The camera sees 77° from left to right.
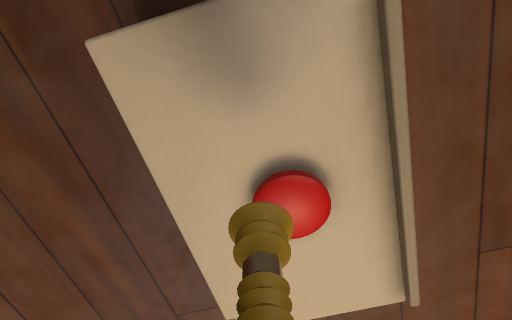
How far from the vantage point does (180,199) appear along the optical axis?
0.183 m

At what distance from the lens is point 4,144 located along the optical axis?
0.830 ft

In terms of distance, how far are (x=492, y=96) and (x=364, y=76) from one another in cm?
15.4

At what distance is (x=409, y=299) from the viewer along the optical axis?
211mm

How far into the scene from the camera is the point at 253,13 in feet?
0.454

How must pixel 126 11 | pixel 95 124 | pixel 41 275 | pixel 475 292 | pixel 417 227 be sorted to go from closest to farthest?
pixel 126 11 < pixel 95 124 < pixel 417 227 < pixel 41 275 < pixel 475 292

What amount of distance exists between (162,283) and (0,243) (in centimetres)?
15.4

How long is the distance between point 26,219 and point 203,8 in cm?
26.6

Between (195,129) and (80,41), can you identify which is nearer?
(195,129)

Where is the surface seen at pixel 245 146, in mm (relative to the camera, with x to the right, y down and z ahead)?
(-6, -7, 168)

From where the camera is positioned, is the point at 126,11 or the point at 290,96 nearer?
the point at 290,96

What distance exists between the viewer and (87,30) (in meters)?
0.215

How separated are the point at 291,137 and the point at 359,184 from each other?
49 mm

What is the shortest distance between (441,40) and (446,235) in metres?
0.183

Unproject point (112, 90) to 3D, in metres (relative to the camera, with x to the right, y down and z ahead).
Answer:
(-0.069, -0.033, 0.153)

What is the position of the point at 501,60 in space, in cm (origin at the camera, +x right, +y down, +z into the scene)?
(17.5, -7.1, 22.8)

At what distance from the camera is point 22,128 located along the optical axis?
0.247 metres

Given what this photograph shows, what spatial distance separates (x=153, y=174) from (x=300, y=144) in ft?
0.268

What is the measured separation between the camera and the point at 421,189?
0.915 ft

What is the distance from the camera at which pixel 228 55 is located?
0.481 ft

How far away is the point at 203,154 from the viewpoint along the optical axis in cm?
17.0

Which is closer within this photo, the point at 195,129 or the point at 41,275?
the point at 195,129

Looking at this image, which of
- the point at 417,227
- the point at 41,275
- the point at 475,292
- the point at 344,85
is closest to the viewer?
the point at 344,85
